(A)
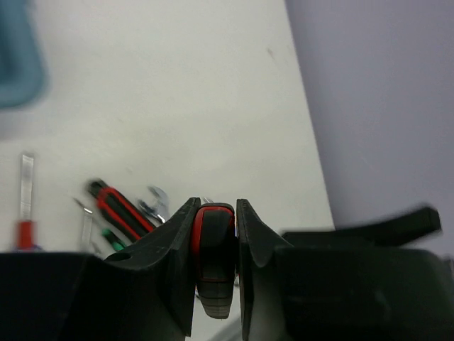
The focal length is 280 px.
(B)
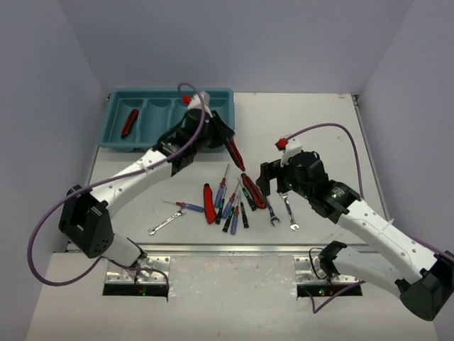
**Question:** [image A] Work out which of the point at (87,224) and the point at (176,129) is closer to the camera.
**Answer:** the point at (87,224)

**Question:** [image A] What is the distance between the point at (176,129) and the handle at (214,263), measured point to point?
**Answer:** 31.1 centimetres

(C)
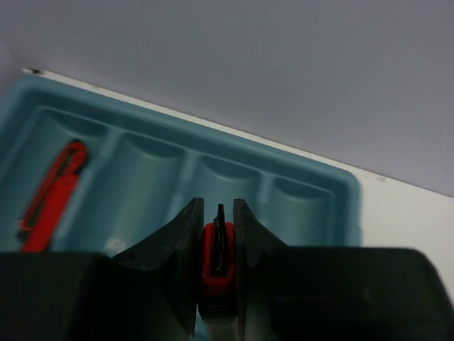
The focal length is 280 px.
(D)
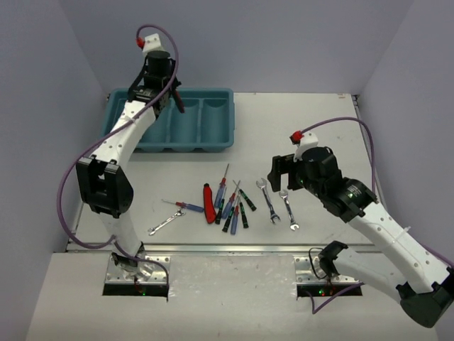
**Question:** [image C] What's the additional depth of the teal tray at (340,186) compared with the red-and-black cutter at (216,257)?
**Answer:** 31.4 centimetres

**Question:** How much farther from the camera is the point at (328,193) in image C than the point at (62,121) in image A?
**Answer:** 13.3 centimetres

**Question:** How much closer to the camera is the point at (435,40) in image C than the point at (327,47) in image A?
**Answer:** 36.9 centimetres

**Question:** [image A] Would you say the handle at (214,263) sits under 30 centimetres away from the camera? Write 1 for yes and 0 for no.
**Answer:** 1

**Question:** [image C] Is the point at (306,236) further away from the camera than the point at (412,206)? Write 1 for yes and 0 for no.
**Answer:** 0

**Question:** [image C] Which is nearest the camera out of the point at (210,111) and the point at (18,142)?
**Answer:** the point at (18,142)

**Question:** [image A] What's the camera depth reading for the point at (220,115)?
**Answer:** 46.3 centimetres

